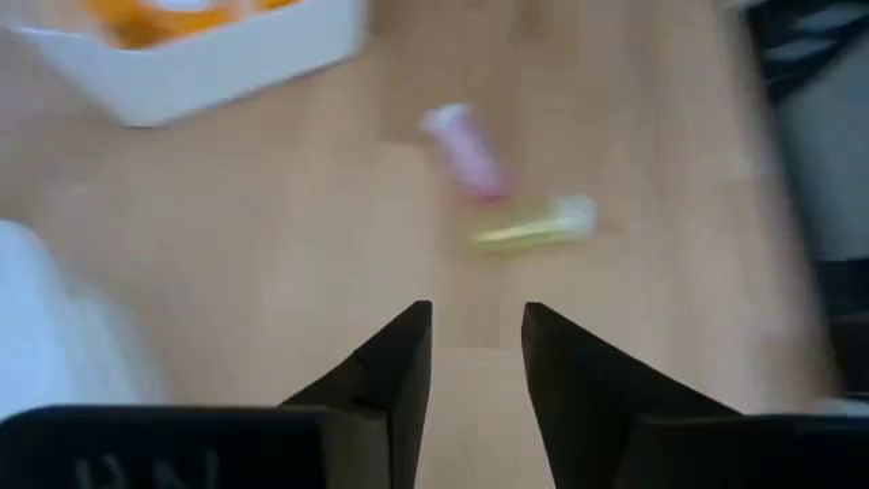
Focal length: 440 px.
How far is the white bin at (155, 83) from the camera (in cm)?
26.7
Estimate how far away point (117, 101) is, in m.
0.262
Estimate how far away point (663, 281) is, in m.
0.275
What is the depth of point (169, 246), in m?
0.256
